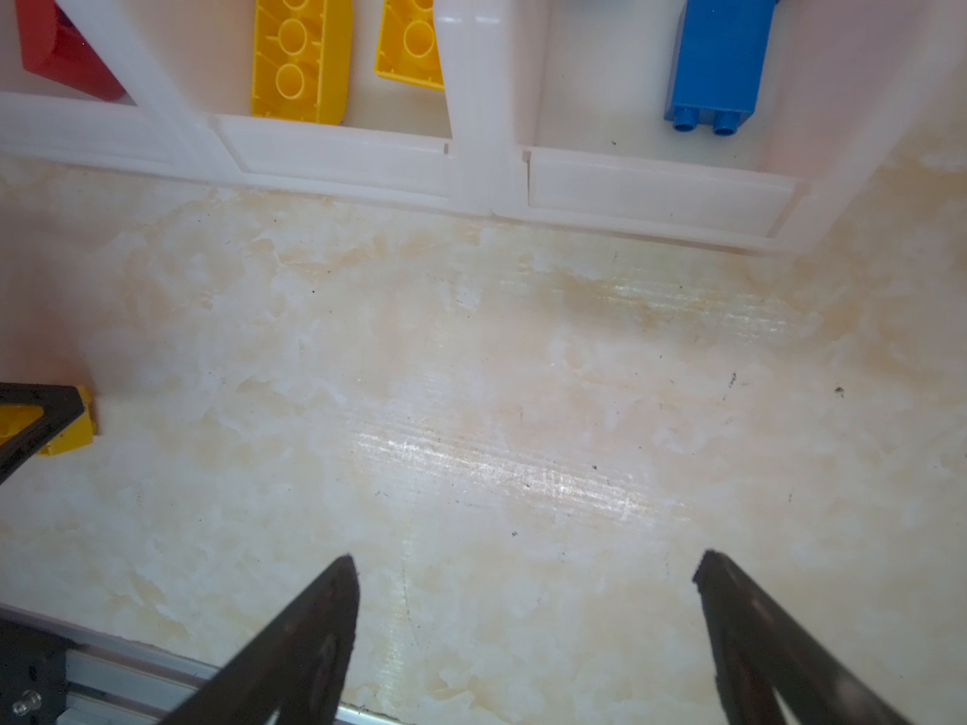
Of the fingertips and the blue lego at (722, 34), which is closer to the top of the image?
the blue lego at (722, 34)

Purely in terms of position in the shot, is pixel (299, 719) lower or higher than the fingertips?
lower

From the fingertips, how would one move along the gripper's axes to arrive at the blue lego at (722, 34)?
3.0 inches to the right, then 4.6 inches up, then 4.9 inches forward

